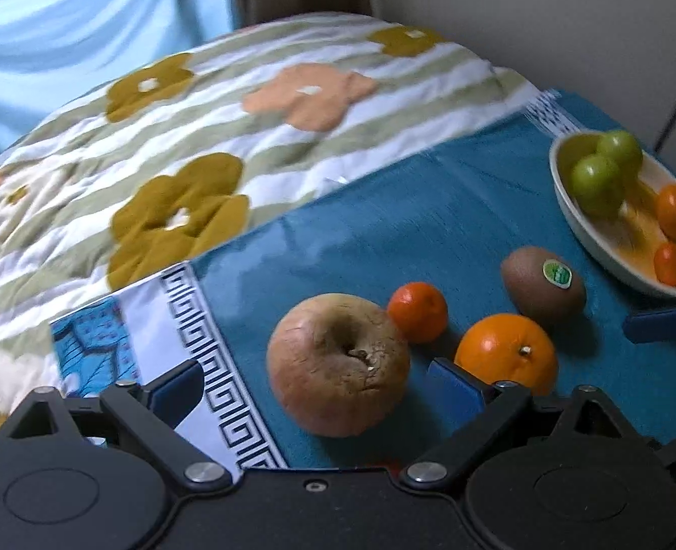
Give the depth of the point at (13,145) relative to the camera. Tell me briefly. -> The point at (13,145) is at a depth of 749 millimeters.
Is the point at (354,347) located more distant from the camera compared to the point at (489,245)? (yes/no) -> no
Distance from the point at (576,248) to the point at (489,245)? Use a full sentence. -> In the real scene, the point at (489,245) and the point at (576,248) are separated by 80 millimeters, point to point.
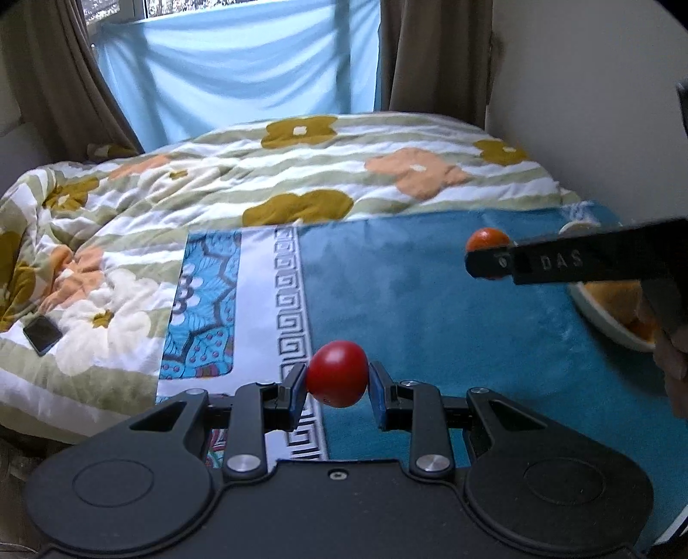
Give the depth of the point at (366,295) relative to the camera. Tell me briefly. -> The point at (366,295) is at a depth of 288 millimeters.
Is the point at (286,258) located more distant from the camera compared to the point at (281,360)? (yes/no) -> yes
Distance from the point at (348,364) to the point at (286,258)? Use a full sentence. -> In the real scene, the point at (286,258) and the point at (348,364) are separated by 208 millimeters, point to point.
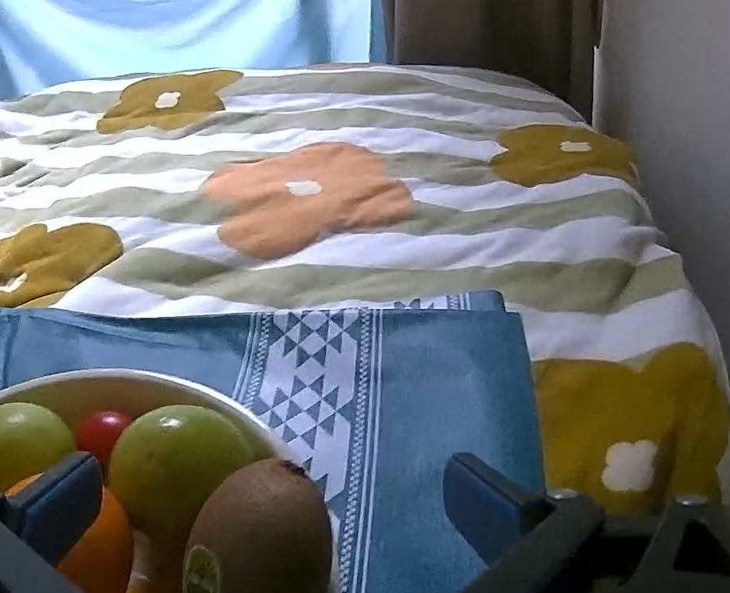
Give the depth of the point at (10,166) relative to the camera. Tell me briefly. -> The point at (10,166) is at a depth of 927 millimeters.
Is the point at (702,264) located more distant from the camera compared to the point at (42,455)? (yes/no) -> yes
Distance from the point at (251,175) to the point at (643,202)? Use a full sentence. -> In the real scene, the point at (643,202) and the point at (251,175) are separated by 545 millimeters, point to point.
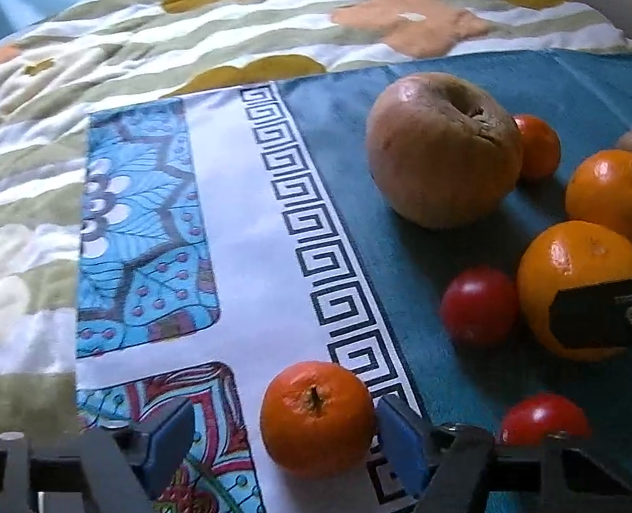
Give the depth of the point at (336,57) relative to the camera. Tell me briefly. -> The point at (336,57) is at a depth of 693 millimeters.
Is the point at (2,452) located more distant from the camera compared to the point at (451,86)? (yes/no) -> no
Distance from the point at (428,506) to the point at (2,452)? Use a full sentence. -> In the real scene, the point at (2,452) and the point at (428,506) are separated by 84 millimeters, point to point.
